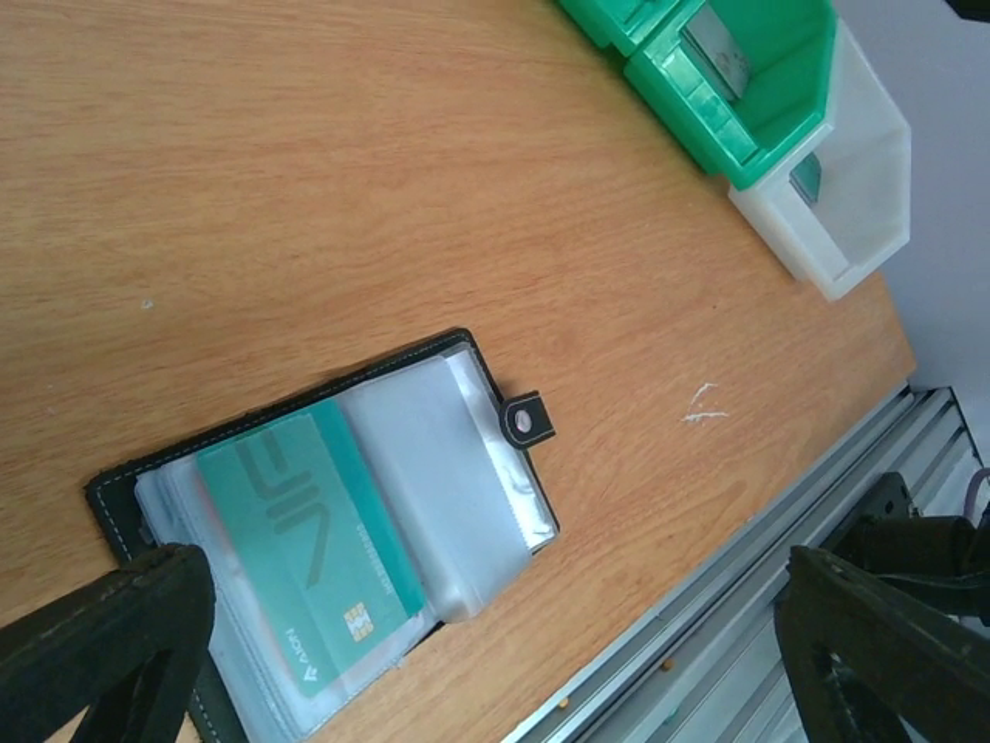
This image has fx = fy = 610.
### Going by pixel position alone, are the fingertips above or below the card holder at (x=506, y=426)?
below

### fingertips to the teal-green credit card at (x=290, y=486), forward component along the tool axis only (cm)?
approximately 9.2cm

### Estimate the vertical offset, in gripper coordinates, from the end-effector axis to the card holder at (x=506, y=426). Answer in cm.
down: 5.4cm

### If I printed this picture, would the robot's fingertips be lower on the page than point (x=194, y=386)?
yes

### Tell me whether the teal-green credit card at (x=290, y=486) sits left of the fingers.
yes

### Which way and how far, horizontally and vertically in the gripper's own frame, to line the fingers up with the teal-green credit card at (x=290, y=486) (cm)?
left: 6.9cm, down: 5.2cm

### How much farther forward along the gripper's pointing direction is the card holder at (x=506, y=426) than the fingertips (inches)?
approximately 5.3in

